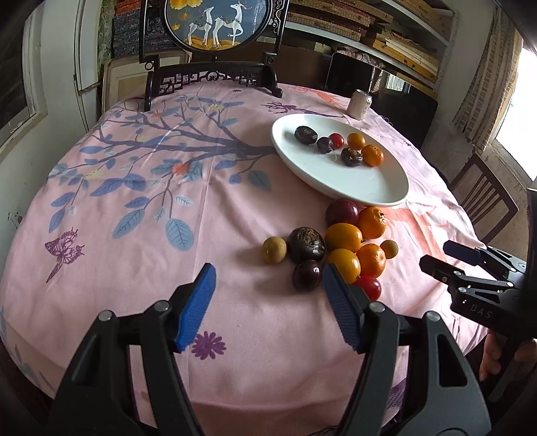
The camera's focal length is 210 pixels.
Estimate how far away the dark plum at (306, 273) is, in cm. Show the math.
Real size ≈ 2.7 cm
Opposite edges: (306, 260), (306, 292)
Size in pixels = 292 - 260 = 32 px
Depth = focal length · real size / size in pixels = 210 · 2.7 / 32 = 17.7 cm
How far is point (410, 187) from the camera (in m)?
0.342
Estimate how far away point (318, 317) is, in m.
0.163
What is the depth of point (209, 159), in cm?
28.1
